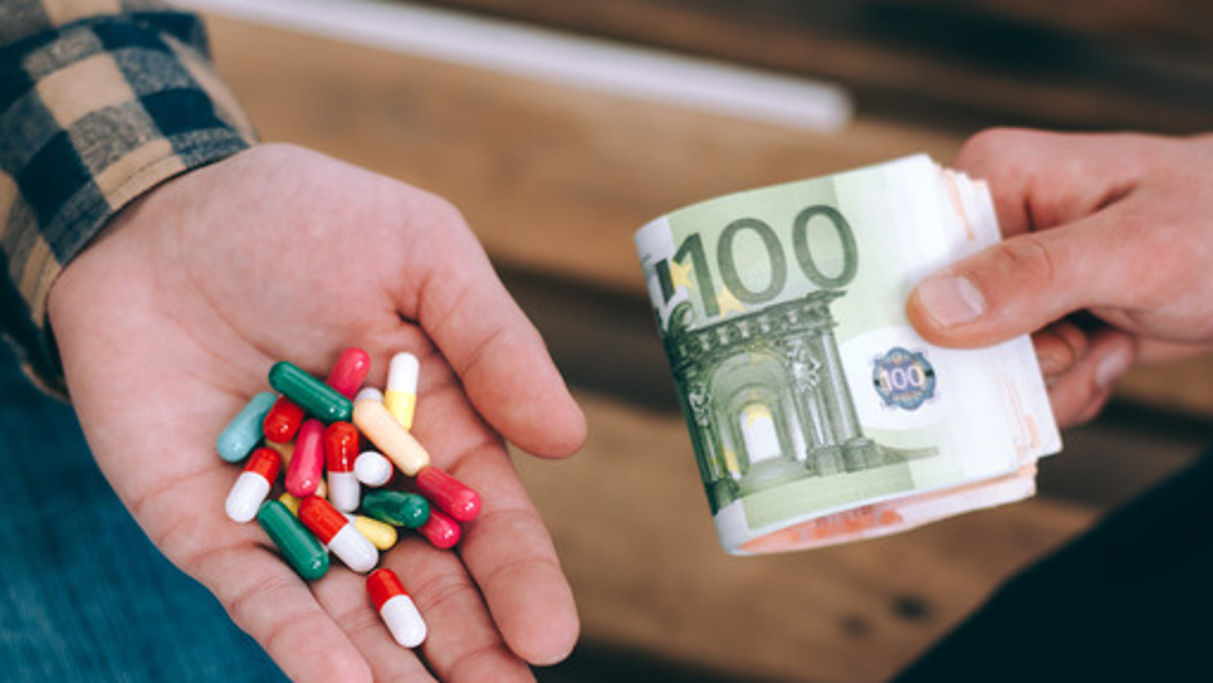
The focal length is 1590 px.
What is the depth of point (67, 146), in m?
0.382
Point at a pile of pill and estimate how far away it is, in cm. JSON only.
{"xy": [343, 477], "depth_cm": 39.6}
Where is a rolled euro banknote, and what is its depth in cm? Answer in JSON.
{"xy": [838, 360], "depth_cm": 41.3}
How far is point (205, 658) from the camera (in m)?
0.396
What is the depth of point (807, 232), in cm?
41.5
